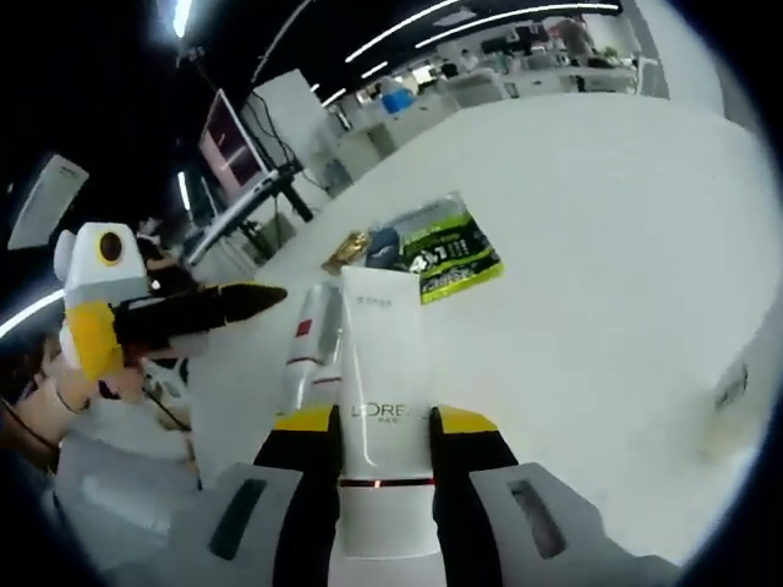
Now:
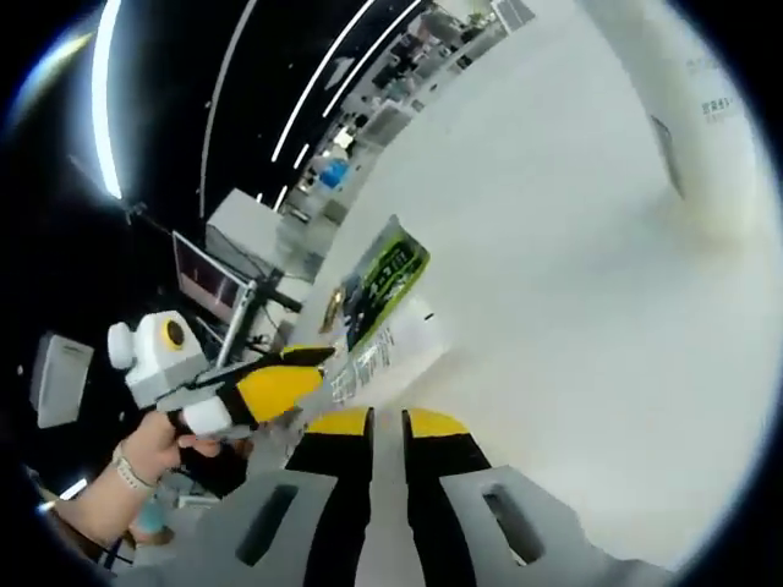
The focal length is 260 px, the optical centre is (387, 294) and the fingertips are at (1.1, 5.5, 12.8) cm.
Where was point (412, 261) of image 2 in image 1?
[477, 258]
